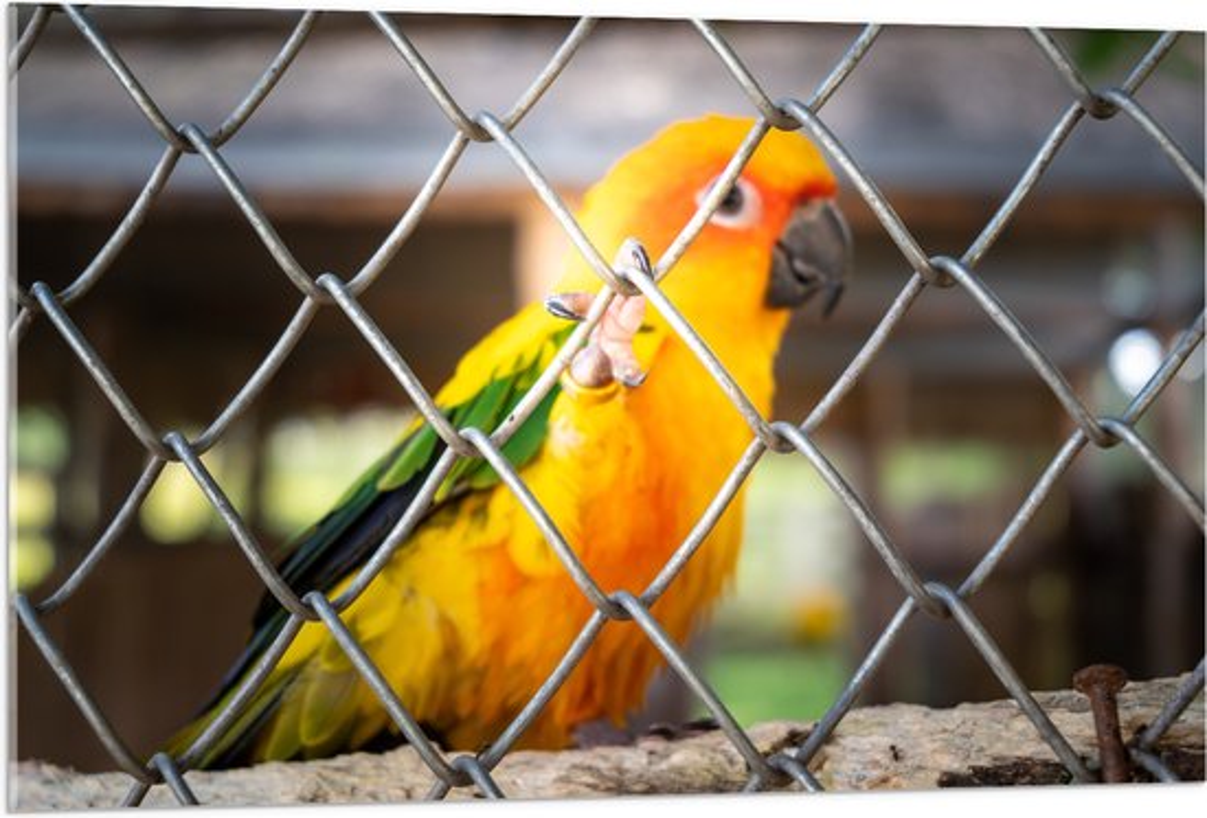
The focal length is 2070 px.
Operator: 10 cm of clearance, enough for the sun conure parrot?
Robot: yes
